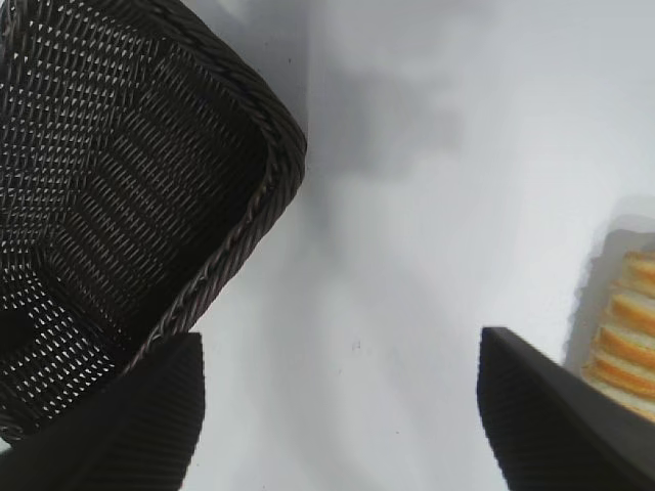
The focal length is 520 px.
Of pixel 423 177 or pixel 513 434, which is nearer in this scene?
pixel 513 434

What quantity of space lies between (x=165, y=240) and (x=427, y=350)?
182 mm

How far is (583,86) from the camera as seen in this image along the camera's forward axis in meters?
0.262

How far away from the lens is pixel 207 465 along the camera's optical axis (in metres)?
0.371

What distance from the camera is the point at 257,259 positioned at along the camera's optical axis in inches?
13.39

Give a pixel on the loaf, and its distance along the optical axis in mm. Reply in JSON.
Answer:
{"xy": [624, 338], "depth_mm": 238}

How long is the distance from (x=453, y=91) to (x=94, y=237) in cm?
25.7

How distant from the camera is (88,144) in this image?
35.1 centimetres

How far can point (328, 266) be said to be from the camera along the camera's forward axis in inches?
12.74

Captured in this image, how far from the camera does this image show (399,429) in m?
0.317

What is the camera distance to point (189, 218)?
0.340m

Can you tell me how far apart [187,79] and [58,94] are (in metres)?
0.076

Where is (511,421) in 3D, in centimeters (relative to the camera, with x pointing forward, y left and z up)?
(10.3, -3.5, -3.7)

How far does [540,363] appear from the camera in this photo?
0.326 feet

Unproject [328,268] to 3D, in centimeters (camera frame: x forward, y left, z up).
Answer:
(32.4, 0.2, -2.1)

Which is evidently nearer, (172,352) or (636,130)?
(172,352)

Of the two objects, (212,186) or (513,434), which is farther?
(212,186)

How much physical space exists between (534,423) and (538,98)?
0.711 feet
